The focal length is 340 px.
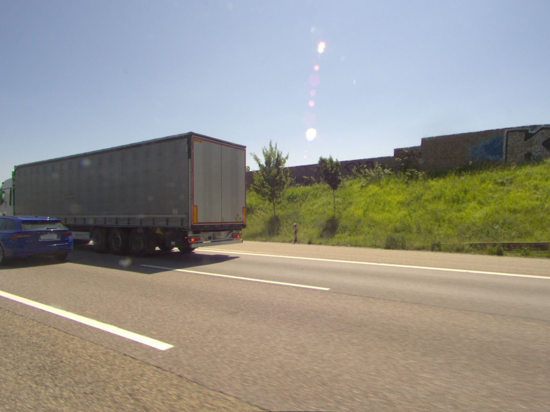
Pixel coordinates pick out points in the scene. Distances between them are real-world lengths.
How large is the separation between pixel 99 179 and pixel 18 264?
4.30m

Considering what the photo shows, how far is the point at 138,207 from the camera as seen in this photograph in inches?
481

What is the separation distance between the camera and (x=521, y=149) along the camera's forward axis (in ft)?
65.0

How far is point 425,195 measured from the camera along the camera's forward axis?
800 inches

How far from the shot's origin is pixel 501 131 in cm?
2043

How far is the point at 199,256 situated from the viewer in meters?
12.4

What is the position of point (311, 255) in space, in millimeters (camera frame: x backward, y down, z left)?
(-12546, 1777, -1398)

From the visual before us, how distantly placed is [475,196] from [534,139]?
223 inches

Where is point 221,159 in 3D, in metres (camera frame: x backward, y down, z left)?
(-11.47, -1.49, 1.79)

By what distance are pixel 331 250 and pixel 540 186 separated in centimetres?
1198

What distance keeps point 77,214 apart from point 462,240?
1617 cm

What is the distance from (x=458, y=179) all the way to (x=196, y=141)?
16.9 m

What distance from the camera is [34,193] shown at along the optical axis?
17.2 metres

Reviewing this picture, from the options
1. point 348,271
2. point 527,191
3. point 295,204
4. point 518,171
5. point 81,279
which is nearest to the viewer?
point 81,279

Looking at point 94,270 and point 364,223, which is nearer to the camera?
point 94,270

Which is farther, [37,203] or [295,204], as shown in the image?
[295,204]

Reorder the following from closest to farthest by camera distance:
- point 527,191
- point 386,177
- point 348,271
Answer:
point 348,271 < point 527,191 < point 386,177

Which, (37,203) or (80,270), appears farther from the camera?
(37,203)

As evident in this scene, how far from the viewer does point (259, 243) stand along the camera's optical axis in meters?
18.4

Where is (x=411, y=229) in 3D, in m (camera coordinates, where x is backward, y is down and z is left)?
(-17.79, 1.21, -7.36)

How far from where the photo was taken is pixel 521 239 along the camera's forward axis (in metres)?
14.1

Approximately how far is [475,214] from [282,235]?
11.4 m

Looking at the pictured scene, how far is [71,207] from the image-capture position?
15.0 m
